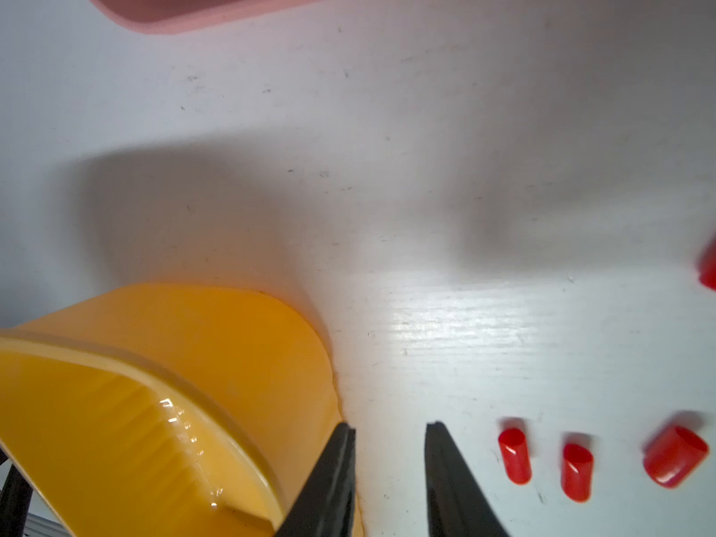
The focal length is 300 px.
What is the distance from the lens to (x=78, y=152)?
163 mm

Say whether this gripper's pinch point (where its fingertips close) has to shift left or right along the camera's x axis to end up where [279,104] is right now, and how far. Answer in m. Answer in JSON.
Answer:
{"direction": "left", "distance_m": 0.038}

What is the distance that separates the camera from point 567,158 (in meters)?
0.09

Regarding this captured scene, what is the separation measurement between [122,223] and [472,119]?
0.18m

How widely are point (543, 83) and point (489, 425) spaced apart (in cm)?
13.2

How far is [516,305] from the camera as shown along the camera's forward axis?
0.11 meters

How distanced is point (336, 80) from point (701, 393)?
0.17m

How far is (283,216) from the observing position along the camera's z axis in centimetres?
13.3

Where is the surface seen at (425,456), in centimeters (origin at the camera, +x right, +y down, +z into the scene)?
(2.1, 5.3, 9.1)

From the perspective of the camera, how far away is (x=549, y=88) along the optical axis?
0.08 metres

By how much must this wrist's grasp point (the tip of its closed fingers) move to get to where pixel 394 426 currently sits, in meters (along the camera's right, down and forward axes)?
(0.011, 0.029, 0.065)

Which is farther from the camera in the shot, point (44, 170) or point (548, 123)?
point (44, 170)

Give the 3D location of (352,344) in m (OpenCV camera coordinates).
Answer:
(-0.002, 0.034, 0.148)

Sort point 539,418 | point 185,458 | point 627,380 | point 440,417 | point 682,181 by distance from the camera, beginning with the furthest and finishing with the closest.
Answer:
1. point 185,458
2. point 440,417
3. point 539,418
4. point 627,380
5. point 682,181

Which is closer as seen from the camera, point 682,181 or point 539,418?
point 682,181

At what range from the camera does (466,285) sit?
115 mm

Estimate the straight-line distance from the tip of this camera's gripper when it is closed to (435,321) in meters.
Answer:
0.05

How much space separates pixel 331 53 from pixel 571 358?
13.7 centimetres

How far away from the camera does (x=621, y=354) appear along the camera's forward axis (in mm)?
103

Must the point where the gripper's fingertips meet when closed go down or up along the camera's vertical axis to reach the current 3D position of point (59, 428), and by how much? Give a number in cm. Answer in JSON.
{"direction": "down", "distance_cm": 2.9}

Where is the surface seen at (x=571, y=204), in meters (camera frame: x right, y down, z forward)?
(0.070, -0.020, 0.092)

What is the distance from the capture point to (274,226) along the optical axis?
137mm

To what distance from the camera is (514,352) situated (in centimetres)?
11.9

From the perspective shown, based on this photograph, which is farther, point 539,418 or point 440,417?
point 440,417

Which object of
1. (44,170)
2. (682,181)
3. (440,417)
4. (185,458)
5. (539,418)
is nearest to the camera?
(682,181)

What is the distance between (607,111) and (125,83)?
0.596 feet

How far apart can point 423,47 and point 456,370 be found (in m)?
0.12
